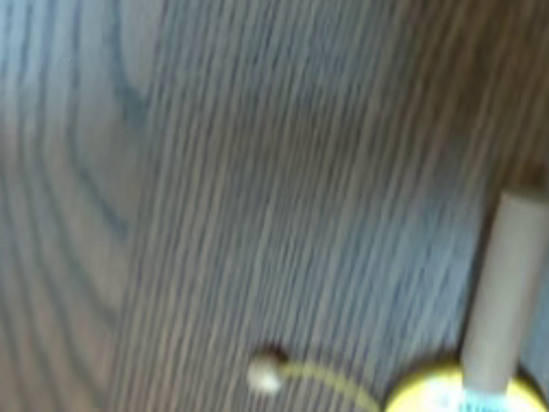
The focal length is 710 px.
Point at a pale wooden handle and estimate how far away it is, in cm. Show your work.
Location: (526, 221)
Opposite edges: (481, 392), (531, 193)
Size in the image = sqrt((531 - 481)^2 + (392 - 193)^2) = 205 px
Actual size ≈ 5.6 cm
Depth = focal length * actual size / size in the image = 710 * 5.6 / 205 = 19.4 cm
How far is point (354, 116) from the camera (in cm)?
19.5
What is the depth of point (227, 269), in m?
0.215
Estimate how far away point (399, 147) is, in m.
0.195
